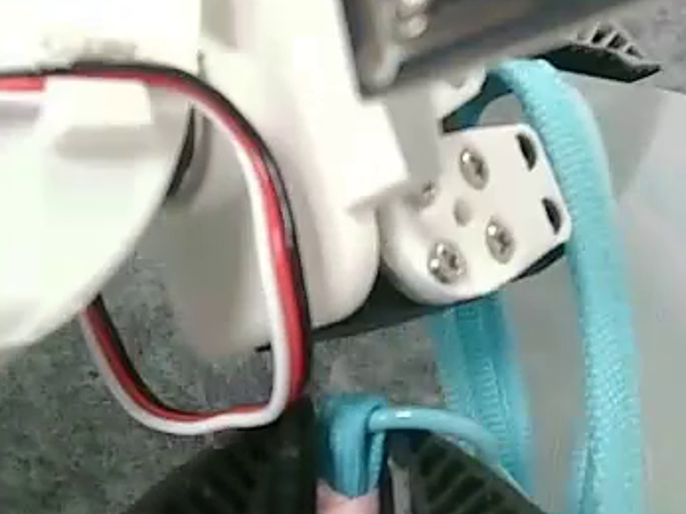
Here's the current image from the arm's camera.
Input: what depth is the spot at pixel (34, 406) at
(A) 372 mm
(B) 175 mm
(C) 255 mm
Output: C
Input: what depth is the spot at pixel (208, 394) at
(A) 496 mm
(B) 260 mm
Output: B
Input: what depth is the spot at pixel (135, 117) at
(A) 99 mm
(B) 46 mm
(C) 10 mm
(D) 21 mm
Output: A
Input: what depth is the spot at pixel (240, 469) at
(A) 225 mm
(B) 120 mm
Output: B
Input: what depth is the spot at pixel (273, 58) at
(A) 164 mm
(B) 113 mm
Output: B
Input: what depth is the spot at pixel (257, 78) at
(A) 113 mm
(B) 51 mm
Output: A
